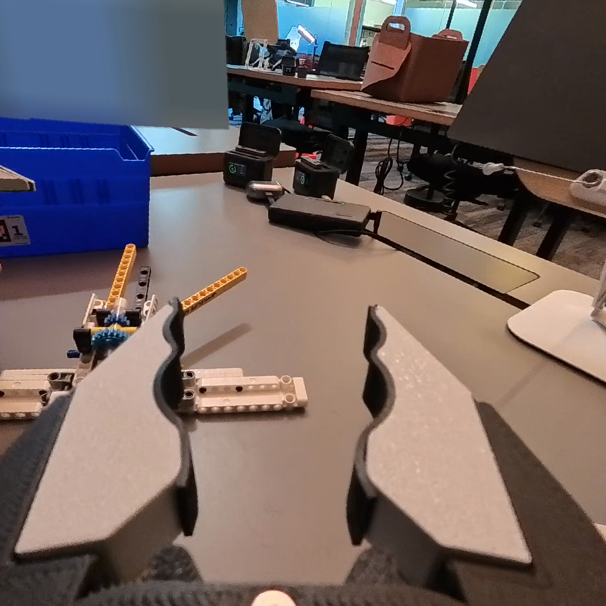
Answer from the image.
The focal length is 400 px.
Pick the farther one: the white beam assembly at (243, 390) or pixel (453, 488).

The white beam assembly at (243, 390)

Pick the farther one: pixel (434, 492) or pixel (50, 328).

Pixel (50, 328)

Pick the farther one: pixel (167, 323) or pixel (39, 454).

Pixel (167, 323)

